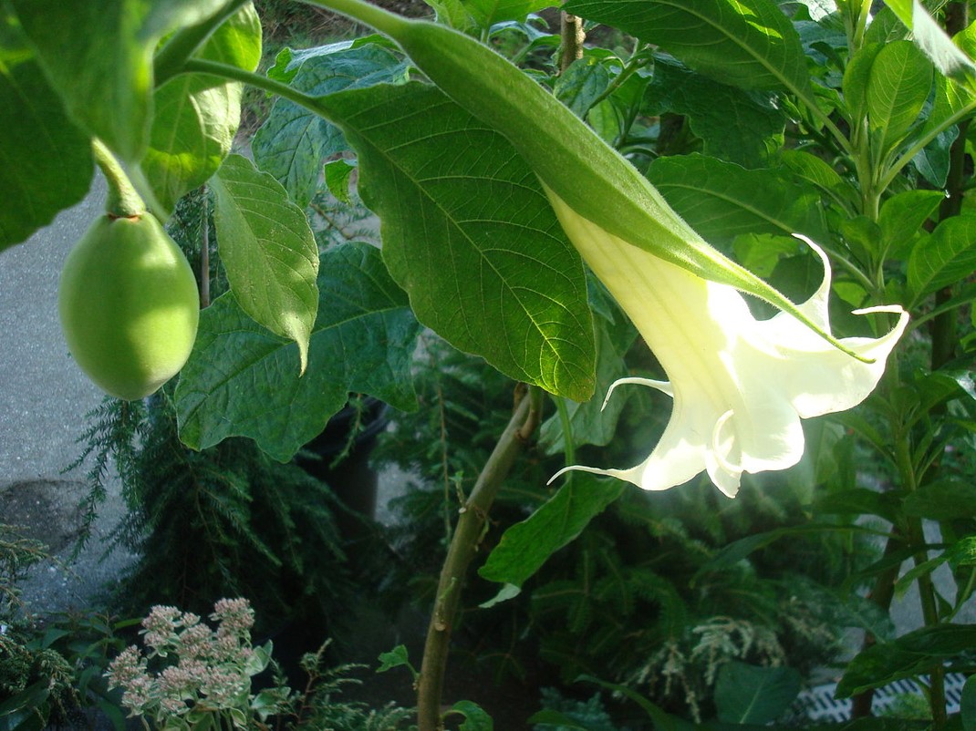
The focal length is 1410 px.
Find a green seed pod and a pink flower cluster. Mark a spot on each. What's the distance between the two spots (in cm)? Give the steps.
Green seed pod: at (128, 306), depth ≈ 50.1 cm
Pink flower cluster: at (190, 663), depth ≈ 106.2 cm
Gap in the image plane ≈ 26.4 cm
Depth gap = 106.2 − 50.1 = 56.1 cm
Straight-line distance = √(gap in the image plane² + depth gap²) = √(26.4² + 56.1²) = 62.0 cm
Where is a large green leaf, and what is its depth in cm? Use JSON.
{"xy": [472, 236], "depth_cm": 56.1}
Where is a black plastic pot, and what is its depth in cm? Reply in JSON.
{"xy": [348, 458], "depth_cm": 158.1}
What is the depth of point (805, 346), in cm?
55.2
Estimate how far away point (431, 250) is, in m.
0.563
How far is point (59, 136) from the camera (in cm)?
48.7
